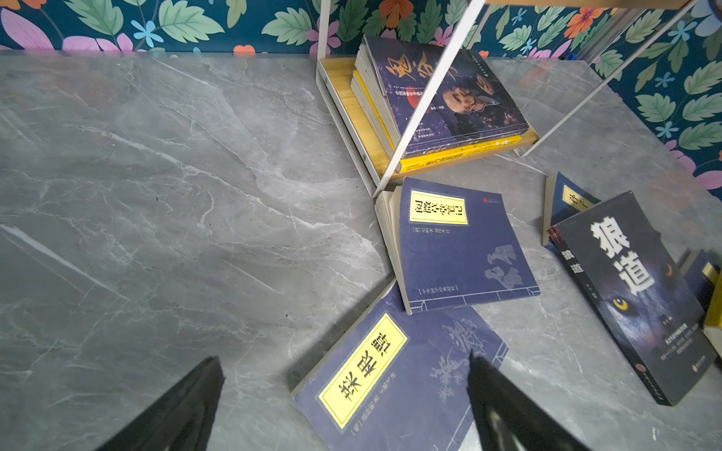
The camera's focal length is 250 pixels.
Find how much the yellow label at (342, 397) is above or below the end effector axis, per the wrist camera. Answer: down: 12cm
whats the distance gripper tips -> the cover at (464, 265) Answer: approx. 23cm
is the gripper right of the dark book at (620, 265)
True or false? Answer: false
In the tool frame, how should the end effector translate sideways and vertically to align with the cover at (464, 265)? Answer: right: 14cm, down: 7cm
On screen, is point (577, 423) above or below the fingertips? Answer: below
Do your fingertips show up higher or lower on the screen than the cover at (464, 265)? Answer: lower
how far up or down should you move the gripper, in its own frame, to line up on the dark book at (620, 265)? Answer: down: 10cm
